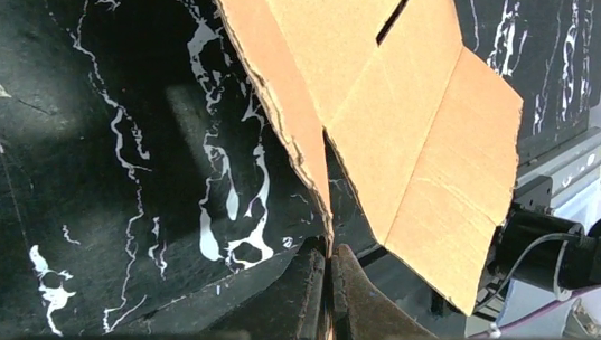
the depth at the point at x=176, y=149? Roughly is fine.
I'd estimate 200 millimeters.
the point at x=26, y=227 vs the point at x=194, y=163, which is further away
That's the point at x=194, y=163.
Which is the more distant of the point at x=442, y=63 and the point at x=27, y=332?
That would be the point at x=442, y=63.
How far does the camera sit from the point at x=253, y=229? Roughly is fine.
Roughly 234 millimeters from the viewpoint.
